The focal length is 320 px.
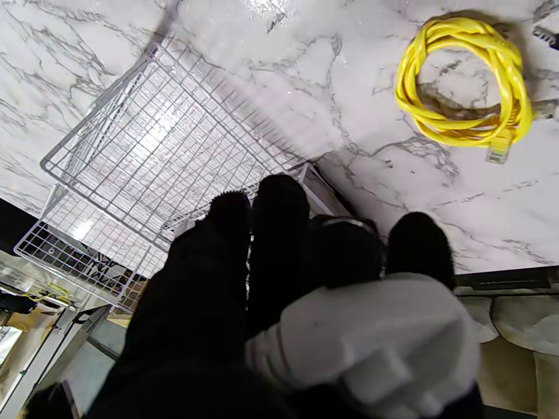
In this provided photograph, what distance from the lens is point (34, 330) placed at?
3407 millimetres

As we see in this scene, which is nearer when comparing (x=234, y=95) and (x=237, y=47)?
(x=237, y=47)

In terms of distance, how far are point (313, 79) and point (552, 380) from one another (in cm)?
61.8

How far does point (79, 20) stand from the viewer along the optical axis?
286 mm

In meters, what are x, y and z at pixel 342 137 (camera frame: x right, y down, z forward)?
(0.059, -0.067, 0.301)

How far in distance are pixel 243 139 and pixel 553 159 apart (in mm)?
273

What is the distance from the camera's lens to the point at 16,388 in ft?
8.698

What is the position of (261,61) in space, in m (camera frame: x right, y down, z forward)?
(-0.015, -0.121, 0.266)

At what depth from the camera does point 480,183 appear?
0.295 metres

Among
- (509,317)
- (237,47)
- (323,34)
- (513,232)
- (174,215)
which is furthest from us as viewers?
(509,317)

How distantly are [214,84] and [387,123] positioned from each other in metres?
0.159

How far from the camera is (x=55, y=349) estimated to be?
8.880 feet

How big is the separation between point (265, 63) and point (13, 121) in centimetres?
42.0

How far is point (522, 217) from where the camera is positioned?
31.0cm

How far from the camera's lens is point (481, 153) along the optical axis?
0.887 ft

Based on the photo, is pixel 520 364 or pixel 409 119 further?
pixel 520 364

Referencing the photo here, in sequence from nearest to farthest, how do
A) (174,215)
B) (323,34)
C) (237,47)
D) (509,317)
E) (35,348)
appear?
(323,34), (237,47), (174,215), (509,317), (35,348)

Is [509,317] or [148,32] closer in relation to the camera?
[148,32]

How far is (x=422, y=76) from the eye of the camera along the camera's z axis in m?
0.236

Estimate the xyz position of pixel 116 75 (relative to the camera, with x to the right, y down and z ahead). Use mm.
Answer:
(-166, -136, 325)

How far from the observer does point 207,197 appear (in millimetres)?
461

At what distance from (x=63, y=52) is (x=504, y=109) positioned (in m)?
0.393

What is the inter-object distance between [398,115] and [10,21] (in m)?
0.380
